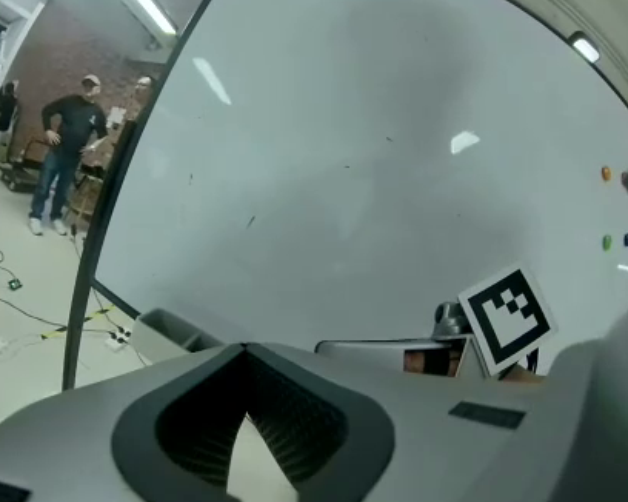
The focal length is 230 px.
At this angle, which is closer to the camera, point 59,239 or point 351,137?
point 351,137

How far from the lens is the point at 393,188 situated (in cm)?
31.8

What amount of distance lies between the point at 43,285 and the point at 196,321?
1.783 metres

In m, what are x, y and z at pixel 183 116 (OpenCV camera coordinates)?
(-0.204, -0.223, 0.300)

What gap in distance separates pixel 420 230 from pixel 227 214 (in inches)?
10.85

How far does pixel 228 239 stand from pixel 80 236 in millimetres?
2713

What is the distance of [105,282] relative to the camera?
1.071 feet

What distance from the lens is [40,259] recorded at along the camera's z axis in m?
1.084

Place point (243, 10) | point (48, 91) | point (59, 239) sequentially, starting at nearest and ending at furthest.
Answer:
point (243, 10)
point (59, 239)
point (48, 91)

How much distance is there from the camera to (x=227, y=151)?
30.8 centimetres

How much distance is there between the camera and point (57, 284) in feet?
3.456

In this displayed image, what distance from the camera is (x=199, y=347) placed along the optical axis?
1.042ft

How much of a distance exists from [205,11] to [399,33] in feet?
1.188

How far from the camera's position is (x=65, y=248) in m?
1.423

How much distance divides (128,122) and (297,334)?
0.464 meters

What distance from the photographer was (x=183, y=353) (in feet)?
0.883

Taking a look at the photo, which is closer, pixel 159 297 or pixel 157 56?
pixel 159 297

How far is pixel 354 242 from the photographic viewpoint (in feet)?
1.067

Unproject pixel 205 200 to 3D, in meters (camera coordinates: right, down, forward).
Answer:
(-0.161, -0.075, 0.315)

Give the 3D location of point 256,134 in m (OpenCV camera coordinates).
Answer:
(-0.079, -0.171, 0.307)

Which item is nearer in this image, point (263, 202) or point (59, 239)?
point (263, 202)

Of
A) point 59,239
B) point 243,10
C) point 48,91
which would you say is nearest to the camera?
point 243,10

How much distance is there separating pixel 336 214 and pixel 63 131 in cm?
286.5
